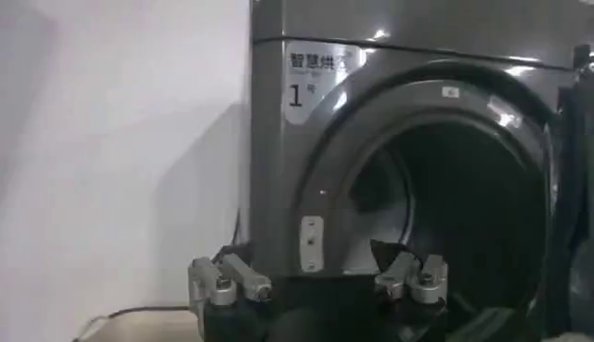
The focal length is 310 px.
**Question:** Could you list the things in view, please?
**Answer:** Grey front-loading machine, label, gripper fingers, white wall, cable.

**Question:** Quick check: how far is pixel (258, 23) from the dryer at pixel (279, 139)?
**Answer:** The distance is about 19.0 cm.

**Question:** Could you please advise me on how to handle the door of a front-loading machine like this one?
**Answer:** Hold the door by its edge and swing it gently on its hinge, without forcing it.

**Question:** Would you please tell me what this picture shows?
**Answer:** A gripper's two metal fingers are in front of a dark grey front-loading machine with a round opening, beside a white wall.

